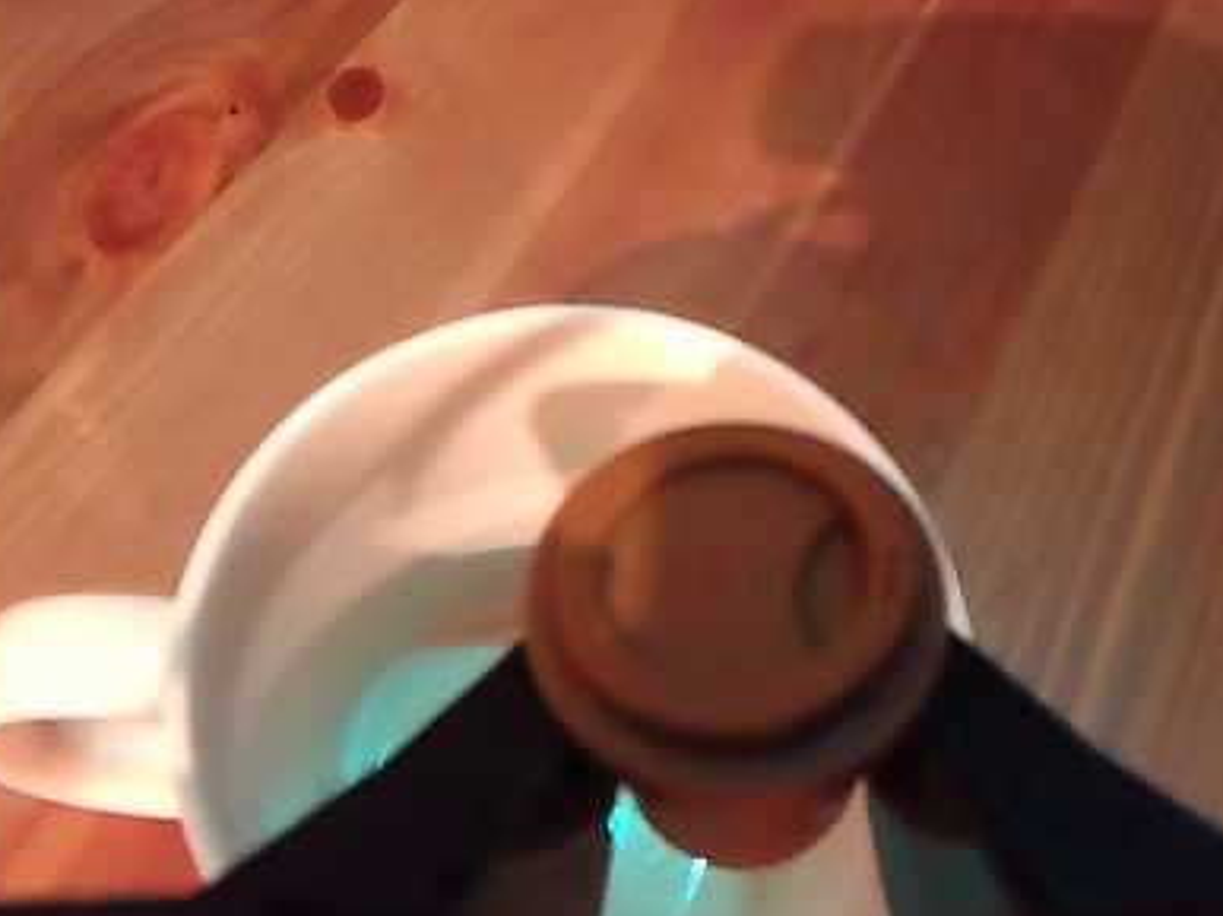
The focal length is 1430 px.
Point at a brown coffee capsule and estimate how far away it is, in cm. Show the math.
Pixel: (733, 600)
Endpoints: (594, 754), (892, 488)
Apparent size = √((892 - 594)² + (754 - 488)²) = 399 px
Real size ≈ 2.8 cm
Depth = focal length · real size / apparent size = 1430 · 2.8 / 399 = 10.0 cm
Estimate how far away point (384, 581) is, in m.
0.171
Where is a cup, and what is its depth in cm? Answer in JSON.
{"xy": [353, 591], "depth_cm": 16.7}
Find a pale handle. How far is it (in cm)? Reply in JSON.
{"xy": [64, 679], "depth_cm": 15.0}
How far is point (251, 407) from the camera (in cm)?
24.3
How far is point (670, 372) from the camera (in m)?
0.163
